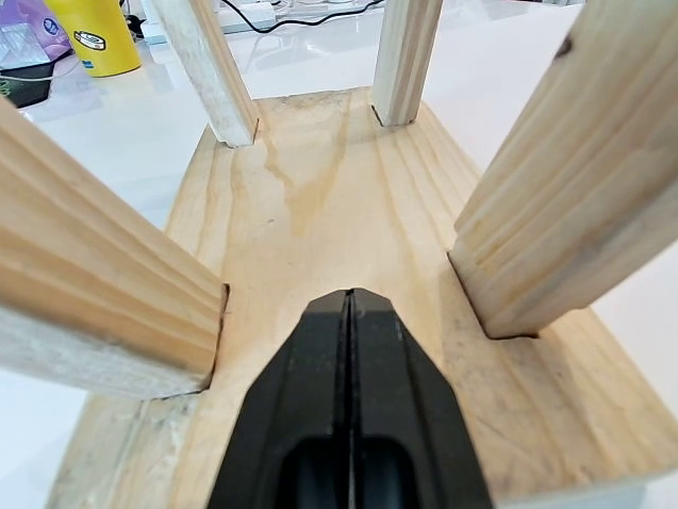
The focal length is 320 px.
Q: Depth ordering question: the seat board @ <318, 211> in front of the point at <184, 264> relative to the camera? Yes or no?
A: no
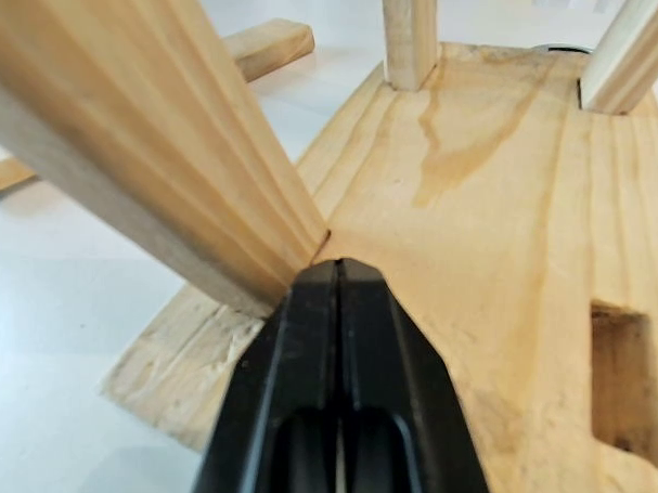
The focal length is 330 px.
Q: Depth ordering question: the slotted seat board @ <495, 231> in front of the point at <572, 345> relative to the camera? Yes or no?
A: no
